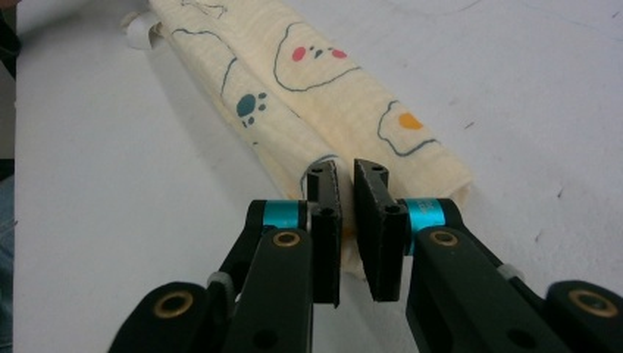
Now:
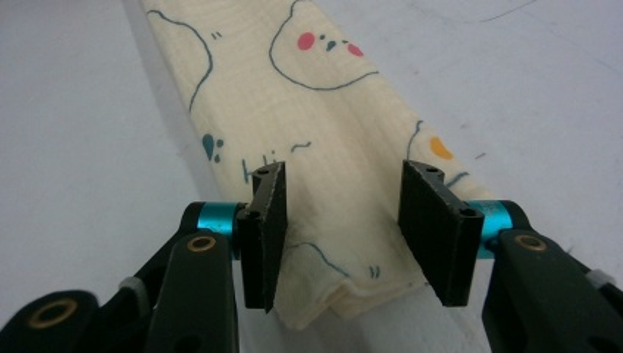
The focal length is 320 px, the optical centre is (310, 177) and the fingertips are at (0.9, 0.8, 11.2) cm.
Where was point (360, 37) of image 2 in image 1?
[353, 44]
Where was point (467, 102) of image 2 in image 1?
[453, 81]
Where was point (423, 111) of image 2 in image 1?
[412, 96]
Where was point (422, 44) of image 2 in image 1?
[408, 40]
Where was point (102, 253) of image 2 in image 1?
[163, 257]
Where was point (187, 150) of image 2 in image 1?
[219, 163]
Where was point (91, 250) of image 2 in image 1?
[155, 256]
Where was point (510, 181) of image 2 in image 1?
[498, 142]
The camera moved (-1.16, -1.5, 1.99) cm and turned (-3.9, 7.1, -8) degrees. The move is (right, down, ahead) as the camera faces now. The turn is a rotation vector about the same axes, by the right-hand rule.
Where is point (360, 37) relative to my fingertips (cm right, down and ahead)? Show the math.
Same point in image 1: (353, 44)
Lens distortion: small
Without the rotation = (353, 44) rotated by (3.9, -7.1, 8) degrees = (334, 24)
Parallax in x = 334 - 360 = -26 px
Pixels from centre = 334 - 310 = 24 px
Depth = (focal length · move right - pixels from centre · move ahead) / parallax = (320 · (-1.16) - 24 · 1.99) / (-26) = (-371.2 - 47.76) / (-26) = -418.96 / (-26) = 16.1 cm
Right of the camera = (x - centre x) · depth / focal length = (360 - 310) · 16.1 / 320 = 2.5 cm
Down from the camera = (y - centre y) · depth / focal length = (37 - 177) · 16.1 / 320 = -7.0 cm
From the fingertips = (right, down, depth) - fingertips = (2.5, -7.0, 16.1) - (0.9, 0.8, 11.2) = (1.6, -7.8, 4.9) cm
Between the fingers? no
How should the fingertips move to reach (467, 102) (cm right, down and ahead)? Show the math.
Same point in image 1: (453, 81)
Lens distortion: small
Without the rotation = (453, 81) rotated by (3.9, -7.1, 8) degrees = (423, 80)
Parallax in x = 423 - 467 = -44 px
Pixels from centre = 423 - 310 = 113 px
Depth = (focal length · move right - pixels from centre · move ahead) / parallax = (320 · (-1.16) - 113 · 1.99) / (-44) = (-371.2 - 224.87) / (-44) = -596.07 / (-44) = 13.5 cm
Right of the camera = (x - centre x) · depth / focal length = (467 - 310) · 13.5 / 320 = 6.6 cm
Down from the camera = (y - centre y) · depth / focal length = (102 - 177) · 13.5 / 320 = -3.2 cm
From the fingertips = (right, down, depth) - fingertips = (6.6, -3.2, 13.5) - (0.9, 0.8, 11.2) = (5.7, -4.0, 2.3) cm
Between the fingers? no
